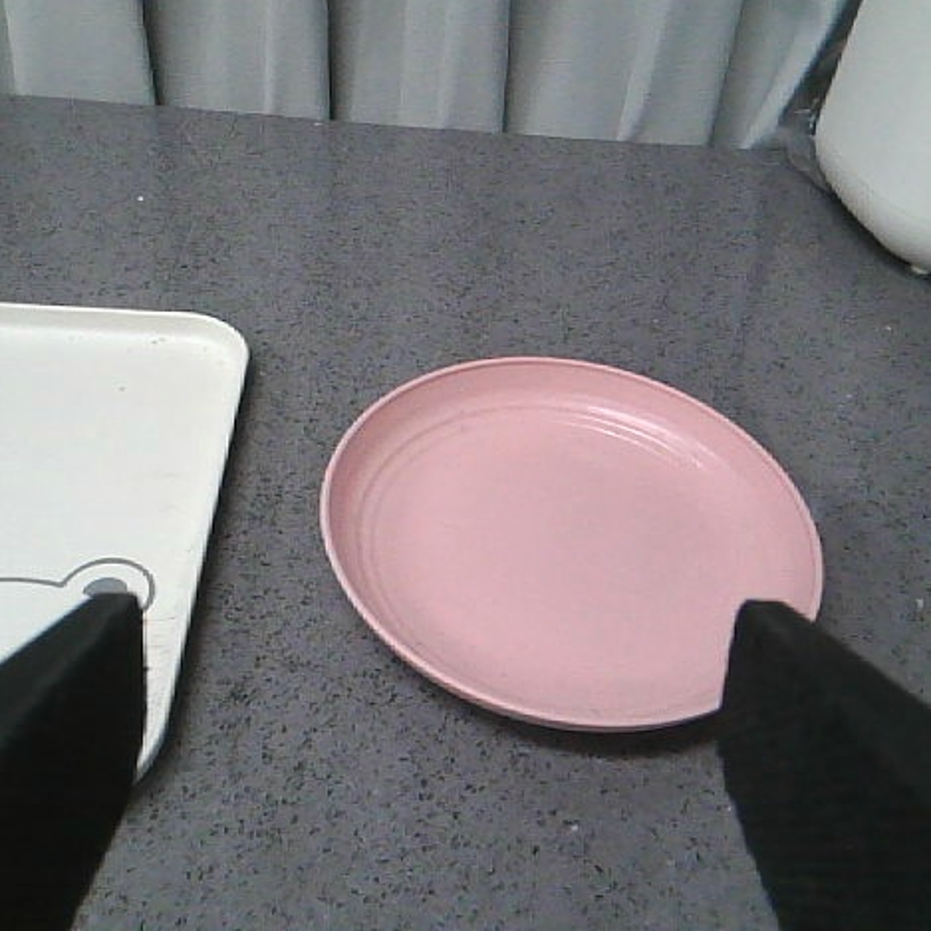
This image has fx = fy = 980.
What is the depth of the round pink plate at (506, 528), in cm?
37.0
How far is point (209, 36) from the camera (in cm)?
70.3
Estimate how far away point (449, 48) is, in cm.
69.0
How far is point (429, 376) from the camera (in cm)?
44.9
